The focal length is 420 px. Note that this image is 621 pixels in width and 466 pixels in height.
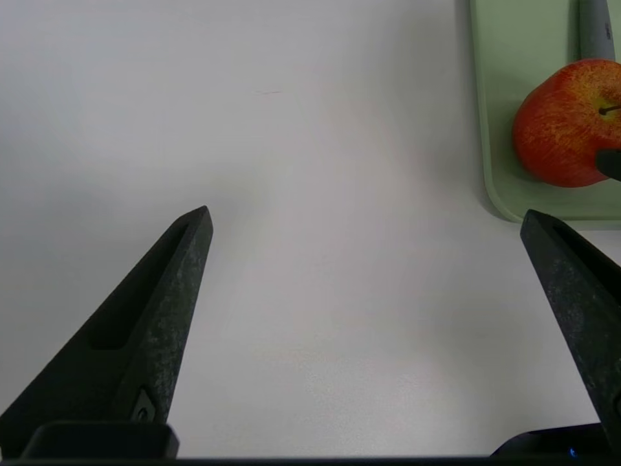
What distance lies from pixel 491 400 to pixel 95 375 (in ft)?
0.89

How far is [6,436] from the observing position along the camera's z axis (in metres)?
0.06

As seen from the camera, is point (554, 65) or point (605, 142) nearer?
point (605, 142)

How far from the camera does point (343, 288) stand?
0.27 metres

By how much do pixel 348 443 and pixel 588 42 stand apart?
33.6 centimetres

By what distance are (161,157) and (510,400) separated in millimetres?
281

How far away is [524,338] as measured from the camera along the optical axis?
0.28 m

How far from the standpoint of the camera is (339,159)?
28.2 cm

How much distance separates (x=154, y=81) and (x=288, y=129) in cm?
9.0

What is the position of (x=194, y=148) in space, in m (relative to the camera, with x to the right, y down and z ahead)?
(-0.073, -0.054, 0.271)

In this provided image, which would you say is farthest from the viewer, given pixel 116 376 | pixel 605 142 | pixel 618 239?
pixel 618 239

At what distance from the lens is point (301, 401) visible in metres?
0.26

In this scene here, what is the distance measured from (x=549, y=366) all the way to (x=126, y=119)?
0.33 metres

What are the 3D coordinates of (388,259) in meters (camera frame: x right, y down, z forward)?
(0.053, 0.018, 0.277)

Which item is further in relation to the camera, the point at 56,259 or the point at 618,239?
the point at 618,239

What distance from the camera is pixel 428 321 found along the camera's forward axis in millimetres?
275

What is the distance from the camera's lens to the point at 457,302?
0.917 ft

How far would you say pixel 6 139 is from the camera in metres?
0.26

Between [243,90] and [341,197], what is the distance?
9.6cm

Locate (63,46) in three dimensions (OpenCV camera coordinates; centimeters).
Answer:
(-15.5, -11.7, 26.9)

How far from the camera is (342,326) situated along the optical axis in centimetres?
26.7

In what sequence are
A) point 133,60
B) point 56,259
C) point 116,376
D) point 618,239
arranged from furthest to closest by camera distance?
point 618,239 > point 133,60 > point 56,259 > point 116,376

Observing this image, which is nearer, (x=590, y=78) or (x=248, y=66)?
(x=590, y=78)
